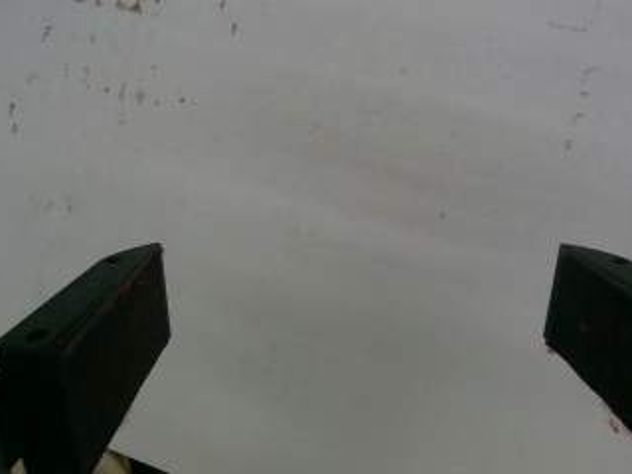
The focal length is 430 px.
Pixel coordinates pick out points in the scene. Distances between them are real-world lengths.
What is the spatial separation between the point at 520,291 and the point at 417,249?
5.3 cm

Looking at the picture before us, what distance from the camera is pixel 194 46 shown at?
226 mm

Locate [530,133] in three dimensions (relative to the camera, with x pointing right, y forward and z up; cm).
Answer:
(10.1, 20.1, 4.9)

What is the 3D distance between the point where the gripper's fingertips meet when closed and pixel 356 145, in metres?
0.12

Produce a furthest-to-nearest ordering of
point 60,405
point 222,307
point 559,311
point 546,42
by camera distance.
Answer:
point 222,307
point 546,42
point 559,311
point 60,405

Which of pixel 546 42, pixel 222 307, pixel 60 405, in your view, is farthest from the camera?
pixel 222 307

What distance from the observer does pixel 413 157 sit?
21.2cm

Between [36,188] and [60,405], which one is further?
[36,188]

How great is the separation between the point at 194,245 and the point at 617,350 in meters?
0.20

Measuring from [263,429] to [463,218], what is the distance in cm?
16.0

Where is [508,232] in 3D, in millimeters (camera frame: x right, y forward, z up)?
(93, 208, 2)

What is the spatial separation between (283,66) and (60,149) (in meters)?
0.14

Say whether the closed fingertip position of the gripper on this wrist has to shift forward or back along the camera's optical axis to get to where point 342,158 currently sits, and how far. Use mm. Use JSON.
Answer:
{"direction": "forward", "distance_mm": 106}

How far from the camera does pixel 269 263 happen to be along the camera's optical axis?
9.12 inches

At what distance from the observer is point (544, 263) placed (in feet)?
0.68

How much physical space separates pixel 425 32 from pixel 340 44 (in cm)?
4.1

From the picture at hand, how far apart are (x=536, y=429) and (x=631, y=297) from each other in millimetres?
178

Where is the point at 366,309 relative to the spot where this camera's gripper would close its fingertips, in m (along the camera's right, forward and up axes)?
(0.018, 0.112, -0.029)

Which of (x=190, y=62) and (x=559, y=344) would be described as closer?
(x=559, y=344)

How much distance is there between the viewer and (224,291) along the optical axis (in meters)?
0.24

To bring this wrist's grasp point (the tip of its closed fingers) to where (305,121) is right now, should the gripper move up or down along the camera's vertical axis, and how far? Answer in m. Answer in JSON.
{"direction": "up", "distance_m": 0.068}

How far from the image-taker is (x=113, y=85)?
236 millimetres

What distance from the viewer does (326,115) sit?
21.8 cm

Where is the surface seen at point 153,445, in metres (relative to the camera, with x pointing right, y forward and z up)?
(-0.099, 0.258, -0.126)

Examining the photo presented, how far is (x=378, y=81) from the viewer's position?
0.693 ft

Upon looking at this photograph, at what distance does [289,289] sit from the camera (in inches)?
9.10

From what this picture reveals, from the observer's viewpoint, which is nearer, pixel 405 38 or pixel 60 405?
pixel 60 405
